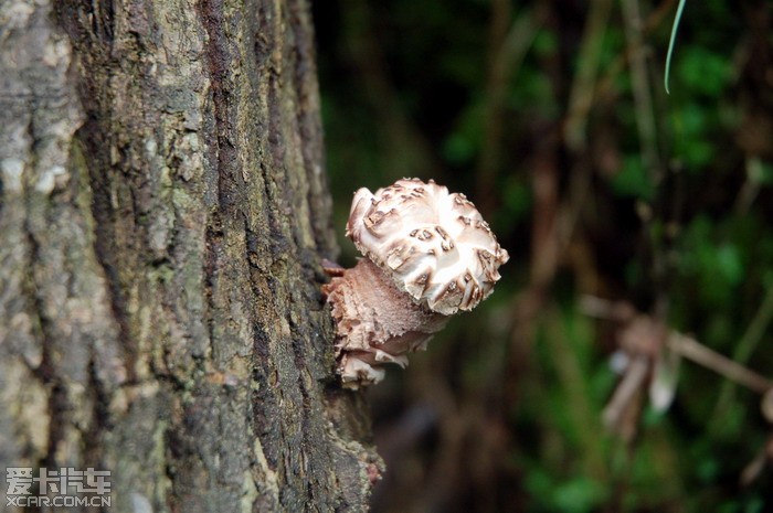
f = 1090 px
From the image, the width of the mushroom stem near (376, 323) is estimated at 0.028 m.
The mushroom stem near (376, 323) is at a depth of 0.267 m.
